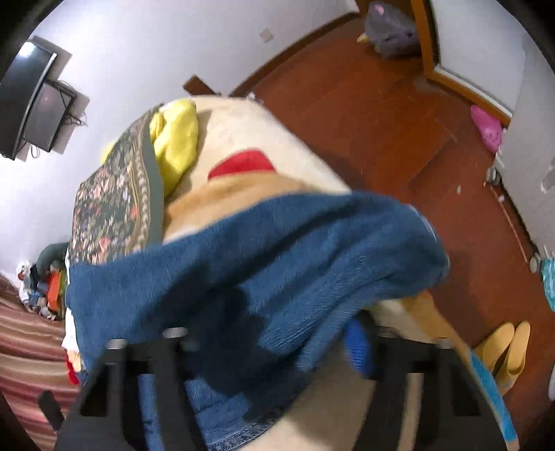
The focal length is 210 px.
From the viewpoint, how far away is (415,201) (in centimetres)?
59.8

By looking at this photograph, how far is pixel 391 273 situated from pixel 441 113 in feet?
3.002

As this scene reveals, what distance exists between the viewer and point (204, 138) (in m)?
0.294

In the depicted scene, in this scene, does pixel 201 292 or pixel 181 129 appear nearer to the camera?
pixel 201 292

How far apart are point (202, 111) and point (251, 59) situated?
1.221 meters

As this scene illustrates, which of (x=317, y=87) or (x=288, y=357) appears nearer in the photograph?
(x=288, y=357)

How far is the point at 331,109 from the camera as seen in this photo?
2.794 feet

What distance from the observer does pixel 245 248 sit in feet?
0.350

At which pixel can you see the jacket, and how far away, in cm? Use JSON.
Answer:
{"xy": [277, 263], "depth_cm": 11.0}

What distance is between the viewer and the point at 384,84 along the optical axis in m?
0.738

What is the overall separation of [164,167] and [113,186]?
0.653 feet

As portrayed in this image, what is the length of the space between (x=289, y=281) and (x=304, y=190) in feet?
0.284

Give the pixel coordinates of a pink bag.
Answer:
(487,128)

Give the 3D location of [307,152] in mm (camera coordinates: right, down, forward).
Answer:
(36, -108, 266)

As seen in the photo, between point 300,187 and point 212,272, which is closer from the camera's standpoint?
point 212,272

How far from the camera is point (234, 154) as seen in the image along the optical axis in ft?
0.867

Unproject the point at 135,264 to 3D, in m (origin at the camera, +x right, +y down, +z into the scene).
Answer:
(-0.074, 0.016, 0.090)

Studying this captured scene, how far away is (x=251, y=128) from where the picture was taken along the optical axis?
293 mm

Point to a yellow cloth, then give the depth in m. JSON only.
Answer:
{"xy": [177, 138], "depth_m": 0.264}

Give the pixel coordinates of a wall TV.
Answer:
(31, 103)

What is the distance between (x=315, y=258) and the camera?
0.109m
